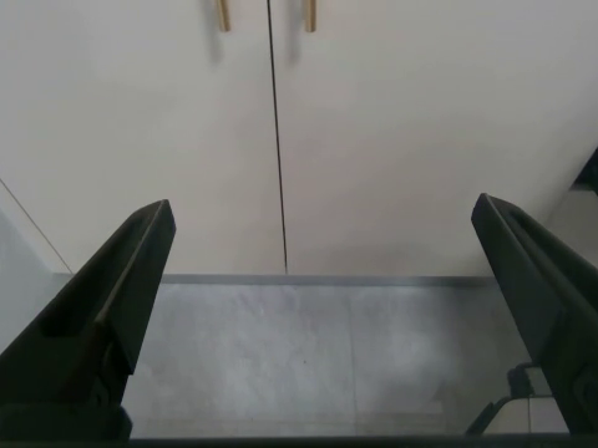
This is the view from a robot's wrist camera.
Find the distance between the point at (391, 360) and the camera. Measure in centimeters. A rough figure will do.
74 cm
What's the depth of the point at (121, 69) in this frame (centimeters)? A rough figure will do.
44 cm
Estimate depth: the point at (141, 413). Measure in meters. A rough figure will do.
0.69 m
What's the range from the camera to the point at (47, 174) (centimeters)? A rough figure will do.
56 cm
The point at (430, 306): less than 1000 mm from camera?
yes
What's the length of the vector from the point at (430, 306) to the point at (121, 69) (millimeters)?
671 mm
